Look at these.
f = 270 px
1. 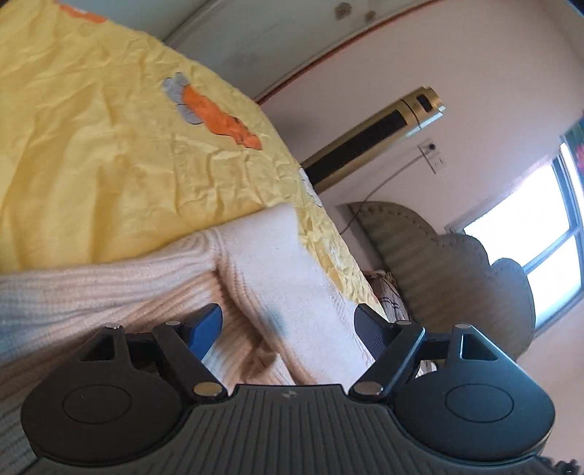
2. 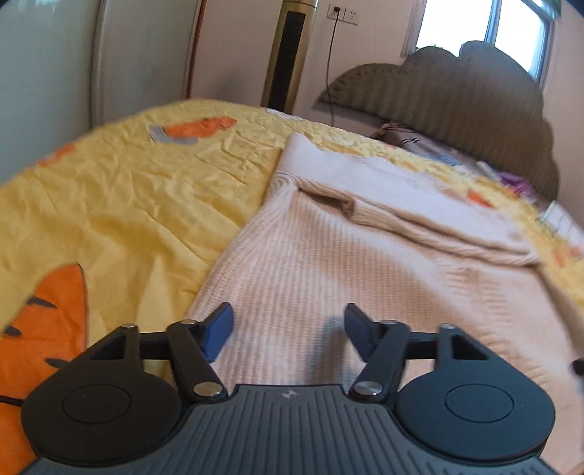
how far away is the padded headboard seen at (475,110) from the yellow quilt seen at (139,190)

around 68.1 inches

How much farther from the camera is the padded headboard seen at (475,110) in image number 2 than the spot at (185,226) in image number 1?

39.8 inches

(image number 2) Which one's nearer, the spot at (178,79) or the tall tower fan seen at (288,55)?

the tall tower fan seen at (288,55)

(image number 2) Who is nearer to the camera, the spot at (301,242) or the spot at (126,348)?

the spot at (126,348)

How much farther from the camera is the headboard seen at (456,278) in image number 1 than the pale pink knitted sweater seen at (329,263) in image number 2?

41.7 inches

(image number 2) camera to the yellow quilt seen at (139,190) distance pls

around 9.5 inches

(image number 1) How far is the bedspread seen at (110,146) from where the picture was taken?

around 5.8 inches

